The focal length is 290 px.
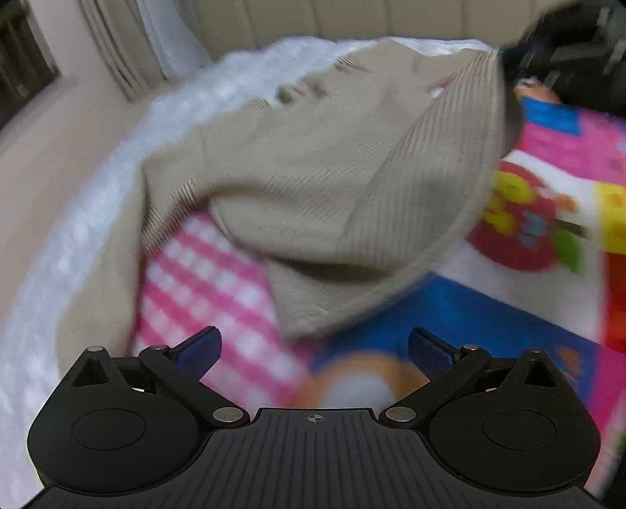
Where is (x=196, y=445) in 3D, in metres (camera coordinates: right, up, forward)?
(-0.025, -0.039, 0.048)

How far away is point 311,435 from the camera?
54 mm

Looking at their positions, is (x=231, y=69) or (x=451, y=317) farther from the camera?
(x=231, y=69)

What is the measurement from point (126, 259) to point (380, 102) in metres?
0.306

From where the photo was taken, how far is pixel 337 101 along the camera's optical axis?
28.9 cm

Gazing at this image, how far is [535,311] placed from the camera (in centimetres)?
15.9

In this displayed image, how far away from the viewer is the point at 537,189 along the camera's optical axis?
0.705ft

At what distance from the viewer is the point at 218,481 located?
39 mm

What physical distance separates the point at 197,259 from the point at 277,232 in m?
0.091

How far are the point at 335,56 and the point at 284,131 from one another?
38.8cm

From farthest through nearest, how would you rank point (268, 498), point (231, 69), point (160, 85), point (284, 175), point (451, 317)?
point (160, 85) > point (231, 69) > point (284, 175) > point (451, 317) > point (268, 498)

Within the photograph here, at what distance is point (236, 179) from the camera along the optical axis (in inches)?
9.50

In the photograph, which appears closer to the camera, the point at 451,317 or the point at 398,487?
the point at 398,487

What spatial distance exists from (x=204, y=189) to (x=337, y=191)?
5.53 inches

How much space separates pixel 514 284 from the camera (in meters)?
0.174

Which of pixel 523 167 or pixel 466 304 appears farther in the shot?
pixel 523 167

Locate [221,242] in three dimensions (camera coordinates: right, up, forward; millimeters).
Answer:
(-83, 14, 253)

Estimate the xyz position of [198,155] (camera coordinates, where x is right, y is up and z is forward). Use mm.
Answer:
(-128, 113, 292)

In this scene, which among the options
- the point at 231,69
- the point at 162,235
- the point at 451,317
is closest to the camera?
the point at 451,317

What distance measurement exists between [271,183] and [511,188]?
0.710 ft

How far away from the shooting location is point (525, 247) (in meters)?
0.187

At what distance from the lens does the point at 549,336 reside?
0.482 ft

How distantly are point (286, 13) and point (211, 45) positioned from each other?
269 millimetres
